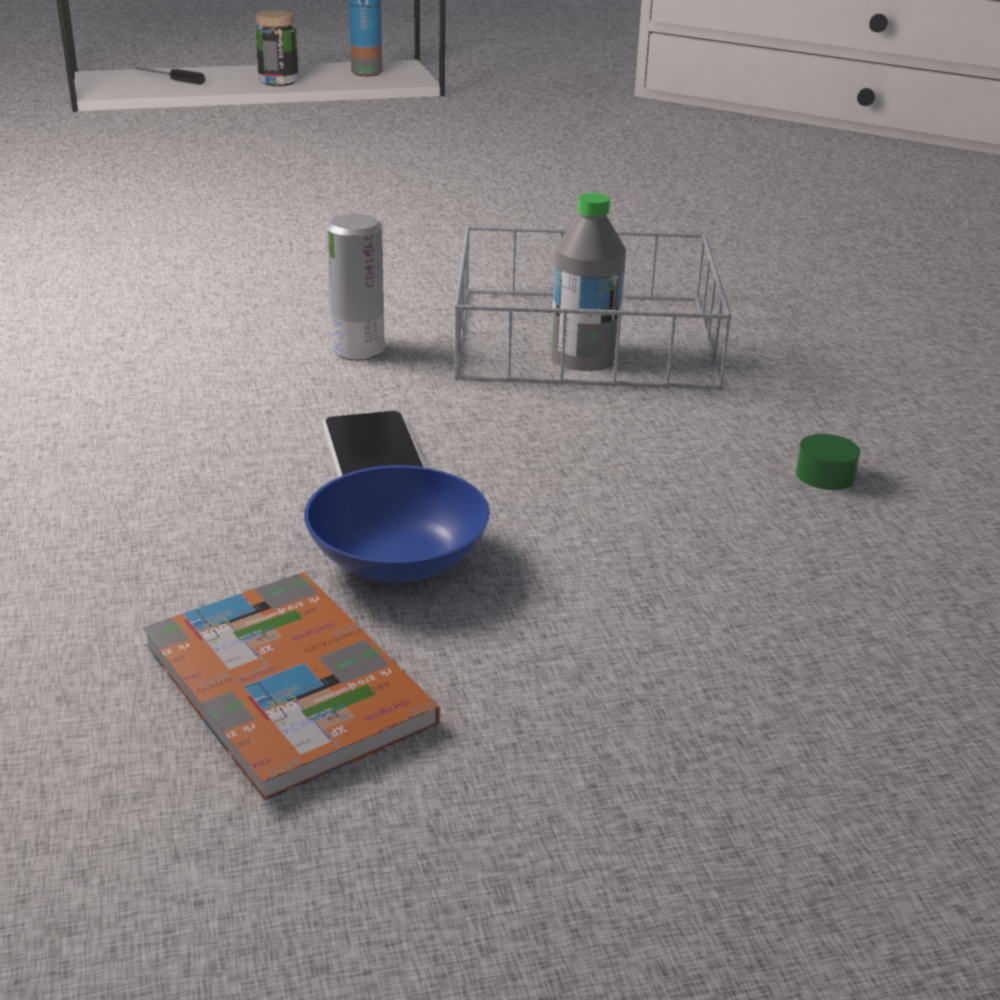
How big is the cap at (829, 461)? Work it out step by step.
Actual size ≈ 4.9 cm
Edge pixels: (798, 457), (857, 466)
Apparent size = √((857 − 798)² + (466 − 457)²) = 60 px
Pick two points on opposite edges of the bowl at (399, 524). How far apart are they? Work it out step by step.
Actual size ≈ 13.4 cm
Edge pixels: (305, 524), (486, 524)
Apparent size = 486 − 305 = 181 px
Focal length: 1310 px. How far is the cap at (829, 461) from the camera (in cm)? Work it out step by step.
Depth = focal length × actual size / apparent size = 1310 × 4.9 / 60 = 107.0 cm
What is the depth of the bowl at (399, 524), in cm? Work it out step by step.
Depth = focal length × actual size / apparent size = 1310 × 13.4 / 181 = 97.0 cm
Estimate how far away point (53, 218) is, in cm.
161.9
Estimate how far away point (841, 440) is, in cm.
111.2
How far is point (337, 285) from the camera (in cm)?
124.7
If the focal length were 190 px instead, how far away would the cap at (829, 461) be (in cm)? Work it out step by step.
Depth = focal length × actual size / apparent size = 190 × 4.9 / 60 = 15.5 cm
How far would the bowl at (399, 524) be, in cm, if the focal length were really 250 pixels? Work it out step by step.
Depth = focal length × actual size / apparent size = 250 × 13.4 / 181 = 18.5 cm
